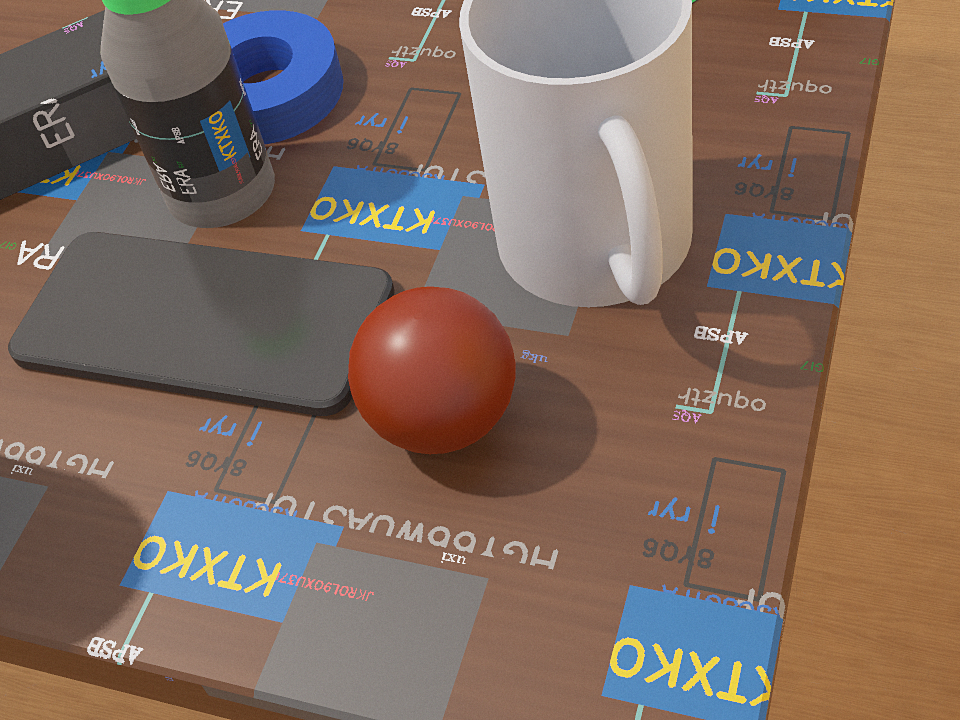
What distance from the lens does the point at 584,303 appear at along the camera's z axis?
489 mm

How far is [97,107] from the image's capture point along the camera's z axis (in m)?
0.563

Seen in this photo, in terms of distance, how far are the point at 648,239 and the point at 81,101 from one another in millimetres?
275

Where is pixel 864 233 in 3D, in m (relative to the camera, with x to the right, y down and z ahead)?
(0.478, -0.157, 1.627)

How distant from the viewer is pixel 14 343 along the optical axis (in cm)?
50.5

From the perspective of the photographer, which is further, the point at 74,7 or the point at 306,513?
the point at 74,7

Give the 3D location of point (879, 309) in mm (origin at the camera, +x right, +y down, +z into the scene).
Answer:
(473, -60, 1550)

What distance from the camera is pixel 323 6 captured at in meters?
0.628

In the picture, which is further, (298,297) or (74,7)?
(74,7)

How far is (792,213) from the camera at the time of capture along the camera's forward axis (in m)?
0.506

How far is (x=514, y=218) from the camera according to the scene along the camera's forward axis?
0.469m

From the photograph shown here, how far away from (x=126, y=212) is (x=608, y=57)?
0.705 feet

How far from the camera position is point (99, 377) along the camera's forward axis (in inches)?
19.48

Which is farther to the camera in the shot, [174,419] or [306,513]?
[174,419]

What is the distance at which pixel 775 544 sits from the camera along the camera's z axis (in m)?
0.419

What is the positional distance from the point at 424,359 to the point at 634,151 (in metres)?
0.093

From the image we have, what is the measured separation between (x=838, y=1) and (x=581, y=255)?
0.207m
